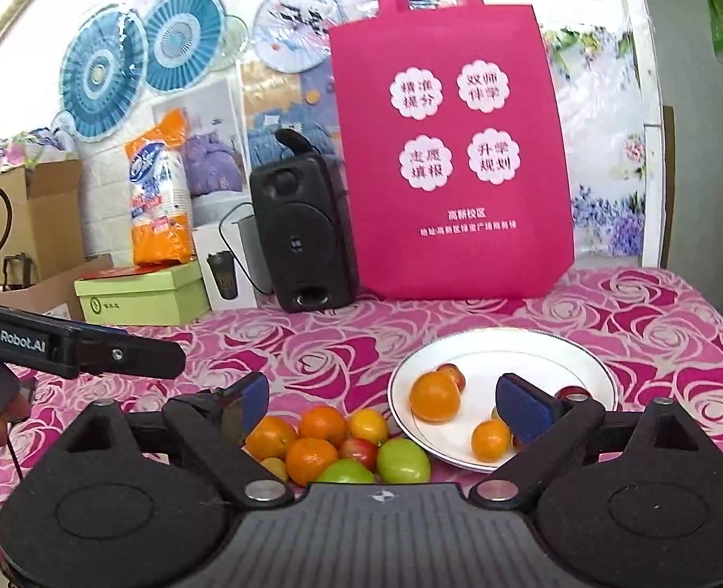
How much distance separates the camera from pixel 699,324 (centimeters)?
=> 34.3 centimeters
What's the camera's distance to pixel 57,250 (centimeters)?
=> 66.4 centimeters
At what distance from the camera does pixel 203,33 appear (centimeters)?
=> 56.9 centimeters
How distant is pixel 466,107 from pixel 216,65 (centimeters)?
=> 45.1 centimeters
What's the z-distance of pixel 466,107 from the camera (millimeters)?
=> 458 millimeters
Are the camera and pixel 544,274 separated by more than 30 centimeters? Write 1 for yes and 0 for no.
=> 1
